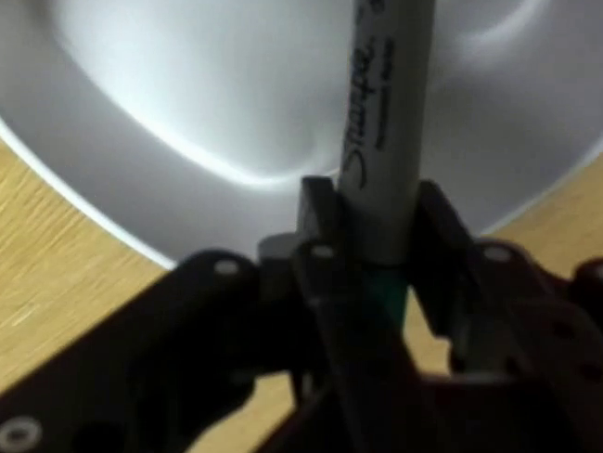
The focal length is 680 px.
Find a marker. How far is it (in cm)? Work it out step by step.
Pixel: (395, 67)
Endpoints: (352, 56), (428, 63)
Apparent size = √((428 − 352)² + (63 − 56)²) = 76 px
Real size ≈ 1.6 cm
Depth = focal length × real size / apparent size = 680 × 1.6 / 76 = 14.3 cm
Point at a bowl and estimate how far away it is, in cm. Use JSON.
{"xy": [191, 10], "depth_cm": 24.5}
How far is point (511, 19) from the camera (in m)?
0.25
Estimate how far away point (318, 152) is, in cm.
28.4
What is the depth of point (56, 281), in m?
0.32
